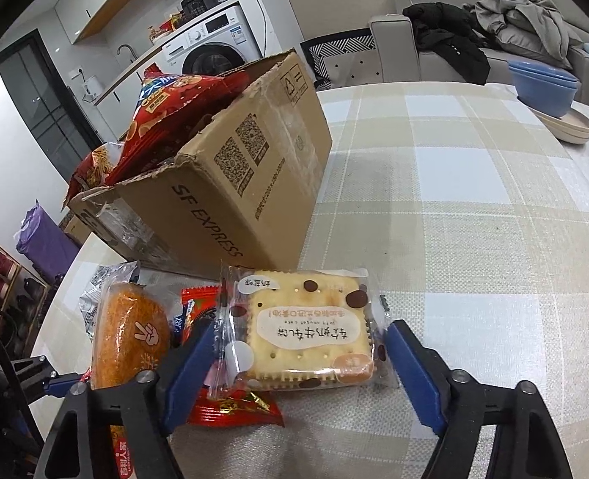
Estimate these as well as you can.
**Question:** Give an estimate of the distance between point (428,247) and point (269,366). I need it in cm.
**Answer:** Approximately 12 cm

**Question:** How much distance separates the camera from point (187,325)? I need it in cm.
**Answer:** Approximately 14 cm

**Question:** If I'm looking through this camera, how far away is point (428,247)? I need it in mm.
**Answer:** Approximately 155 mm

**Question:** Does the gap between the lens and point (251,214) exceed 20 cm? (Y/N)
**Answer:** N

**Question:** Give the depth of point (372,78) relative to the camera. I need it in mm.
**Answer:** Approximately 1793 mm

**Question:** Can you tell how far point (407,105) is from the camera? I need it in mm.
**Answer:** Approximately 297 mm

